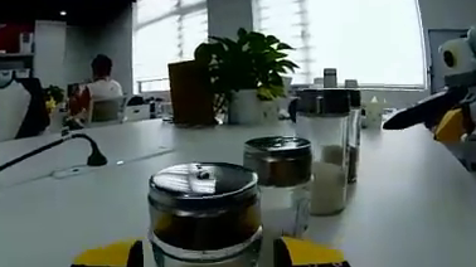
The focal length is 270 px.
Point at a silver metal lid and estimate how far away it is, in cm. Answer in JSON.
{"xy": [280, 160], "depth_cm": 14.5}
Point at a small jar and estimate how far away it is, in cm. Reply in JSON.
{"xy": [204, 203], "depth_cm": 8.2}
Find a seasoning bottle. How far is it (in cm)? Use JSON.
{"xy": [321, 122], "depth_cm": 21.9}
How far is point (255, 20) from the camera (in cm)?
267.2
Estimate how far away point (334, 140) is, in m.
0.218
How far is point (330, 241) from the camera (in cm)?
18.5
